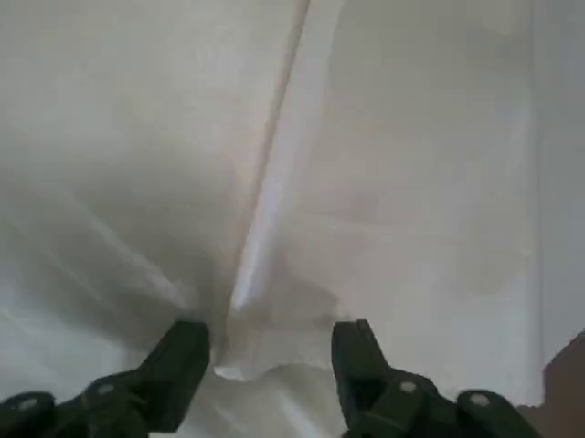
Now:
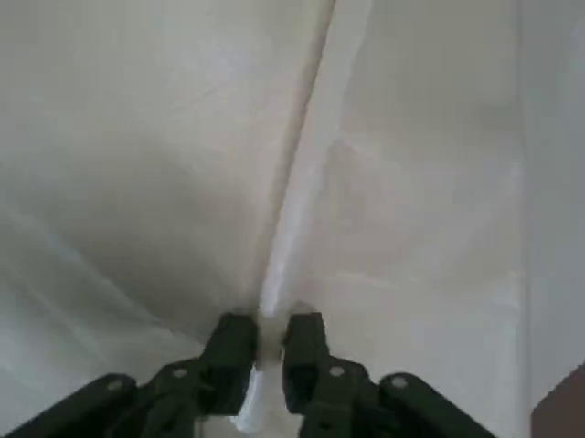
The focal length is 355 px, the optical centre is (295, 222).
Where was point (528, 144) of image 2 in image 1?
[541, 84]
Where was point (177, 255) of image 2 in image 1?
[179, 198]
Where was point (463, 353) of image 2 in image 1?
[475, 305]
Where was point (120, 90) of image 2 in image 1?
[112, 22]
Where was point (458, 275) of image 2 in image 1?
[469, 222]
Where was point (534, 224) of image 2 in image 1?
[547, 169]
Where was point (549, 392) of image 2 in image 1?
[563, 347]
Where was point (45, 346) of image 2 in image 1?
[47, 293]
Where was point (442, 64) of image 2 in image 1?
out of view
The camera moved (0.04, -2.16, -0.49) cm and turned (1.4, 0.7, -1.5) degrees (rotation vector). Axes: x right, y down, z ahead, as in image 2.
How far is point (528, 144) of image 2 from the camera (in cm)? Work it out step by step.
In image 1: (541, 84)
Lens distortion: small
Without the rotation = (541, 84) rotated by (-1.4, -0.7, 1.5) degrees = (536, 101)
Parallax in y = 101 - 144 = -43 px
Pixels from centre = 101 - 222 = -121 px
Depth = (focal length * move down - pixels from centre * move ahead) / parallax = (355 * (-2.16) - (-121) * (-0.49)) / (-43) = (-766.8 - 59.29) / (-43) = -826.09 / (-43) = 19.2 cm
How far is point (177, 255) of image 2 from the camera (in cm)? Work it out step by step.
In image 1: (179, 198)
Lens distortion: small
Without the rotation = (179, 198) rotated by (-1.4, -0.7, 1.5) degrees = (175, 204)
Parallax in y = 204 - 255 = -51 px
Pixels from centre = 204 - 222 = -18 px
Depth = (focal length * move down - pixels from centre * move ahead) / parallax = (355 * (-2.16) - (-18) * (-0.49)) / (-51) = (-766.8 - 8.82) / (-51) = -775.62 / (-51) = 15.2 cm
